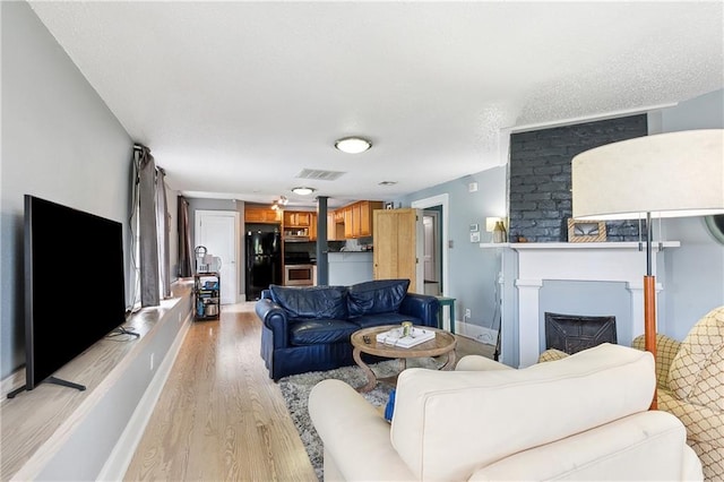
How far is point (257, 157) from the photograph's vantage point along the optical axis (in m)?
3.85

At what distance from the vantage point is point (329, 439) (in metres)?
1.10

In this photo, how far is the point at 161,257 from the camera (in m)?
4.13

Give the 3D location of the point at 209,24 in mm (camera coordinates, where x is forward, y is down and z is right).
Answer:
(1575, -1009, -708)

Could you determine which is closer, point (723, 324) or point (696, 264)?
point (723, 324)

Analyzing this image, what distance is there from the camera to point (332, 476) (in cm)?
130

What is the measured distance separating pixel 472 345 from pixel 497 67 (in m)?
3.39

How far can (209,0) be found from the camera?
4.67 ft

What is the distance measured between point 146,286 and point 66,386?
79.4 inches

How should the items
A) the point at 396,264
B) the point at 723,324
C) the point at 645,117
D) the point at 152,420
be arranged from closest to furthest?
the point at 723,324 → the point at 152,420 → the point at 645,117 → the point at 396,264

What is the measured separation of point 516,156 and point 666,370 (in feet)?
6.76

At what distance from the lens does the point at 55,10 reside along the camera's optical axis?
4.84 ft

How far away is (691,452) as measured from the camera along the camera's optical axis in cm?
104

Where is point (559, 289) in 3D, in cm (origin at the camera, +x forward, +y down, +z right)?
(298, 42, 174)

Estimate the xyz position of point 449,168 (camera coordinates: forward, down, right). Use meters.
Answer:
(4.41, -0.95, 1.14)

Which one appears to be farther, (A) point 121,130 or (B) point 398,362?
(B) point 398,362

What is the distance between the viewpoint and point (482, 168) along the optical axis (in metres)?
4.40

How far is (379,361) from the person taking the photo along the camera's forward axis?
3564mm

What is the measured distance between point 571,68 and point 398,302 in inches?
111

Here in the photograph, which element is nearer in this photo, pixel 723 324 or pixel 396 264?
pixel 723 324

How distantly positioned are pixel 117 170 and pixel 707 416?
12.5 feet

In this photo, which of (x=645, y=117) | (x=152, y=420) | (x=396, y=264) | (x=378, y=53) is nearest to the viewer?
(x=378, y=53)

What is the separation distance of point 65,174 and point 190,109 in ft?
3.24
